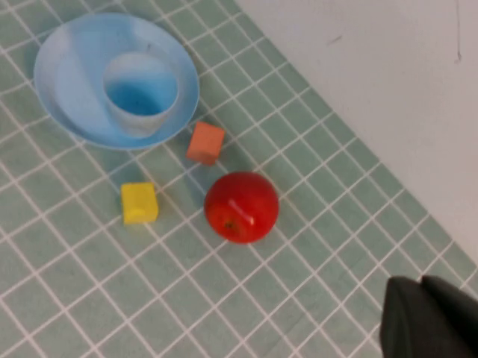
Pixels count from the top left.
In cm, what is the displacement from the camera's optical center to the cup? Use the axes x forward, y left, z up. (56.3, 11.5, 11.4)
